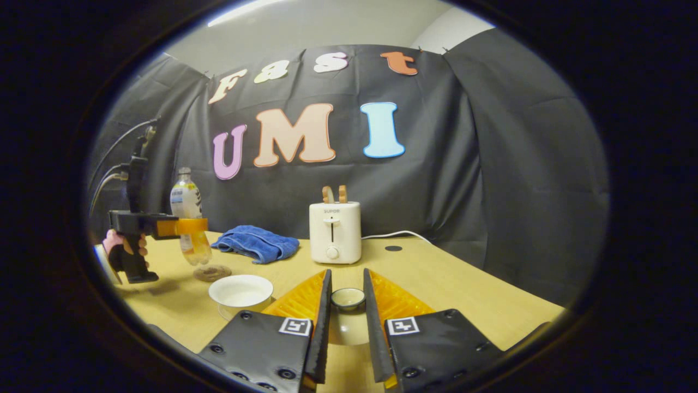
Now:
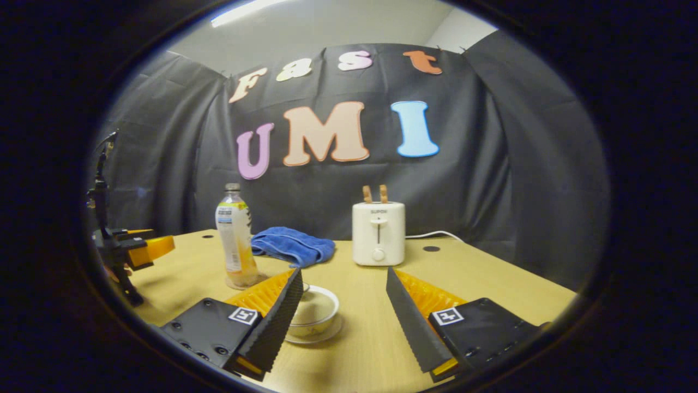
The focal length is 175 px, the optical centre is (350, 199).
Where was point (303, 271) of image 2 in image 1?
[263, 266]
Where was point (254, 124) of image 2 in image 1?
[229, 126]
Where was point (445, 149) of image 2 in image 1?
[411, 150]
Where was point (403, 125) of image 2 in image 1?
[371, 127]
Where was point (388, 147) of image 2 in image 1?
[355, 148]
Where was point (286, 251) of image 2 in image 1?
[249, 248]
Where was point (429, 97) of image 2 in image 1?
[400, 98]
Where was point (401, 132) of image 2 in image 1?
[368, 134]
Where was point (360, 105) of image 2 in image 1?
[329, 106]
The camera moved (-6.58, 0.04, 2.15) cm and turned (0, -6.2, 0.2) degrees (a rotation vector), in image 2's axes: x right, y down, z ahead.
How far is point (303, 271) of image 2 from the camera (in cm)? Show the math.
Match in image 1: (263, 266)
Lens distortion: too large to triangulate
Estimated depth ~ 39.8 cm
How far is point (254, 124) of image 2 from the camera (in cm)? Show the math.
Match in image 1: (229, 126)
Lens distortion: too large to triangulate
Estimated depth ~ 80.6 cm
